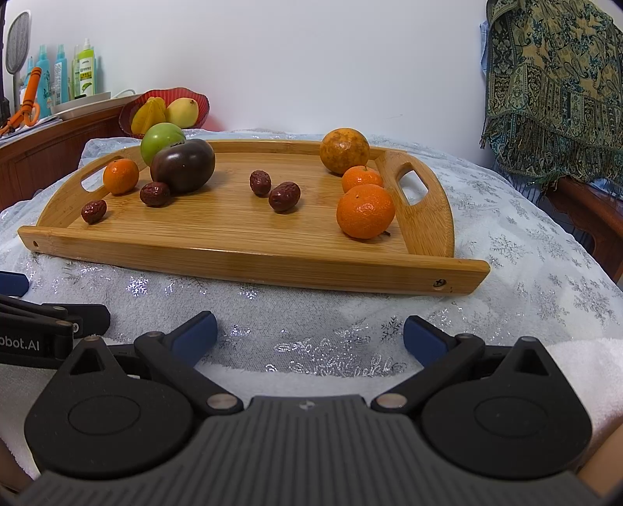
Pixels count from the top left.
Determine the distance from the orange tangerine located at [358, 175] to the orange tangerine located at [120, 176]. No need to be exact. Best guess: 0.23 m.
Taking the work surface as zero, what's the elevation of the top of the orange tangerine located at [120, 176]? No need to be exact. Its top is 0.05 m up.
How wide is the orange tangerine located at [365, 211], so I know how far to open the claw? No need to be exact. 0.04 m
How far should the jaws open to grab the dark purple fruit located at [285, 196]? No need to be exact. 0.03 m, roughly.
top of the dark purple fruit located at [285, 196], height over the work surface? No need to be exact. Its top is 0.03 m up.
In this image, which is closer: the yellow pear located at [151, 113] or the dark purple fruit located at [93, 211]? The dark purple fruit.
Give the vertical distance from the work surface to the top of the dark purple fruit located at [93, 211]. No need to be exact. Its top is 0.03 m up.
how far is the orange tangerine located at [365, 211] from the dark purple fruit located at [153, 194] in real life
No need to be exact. Just about 0.18 m.
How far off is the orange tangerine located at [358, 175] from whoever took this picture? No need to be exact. Roughly 0.24 m from the viewpoint.
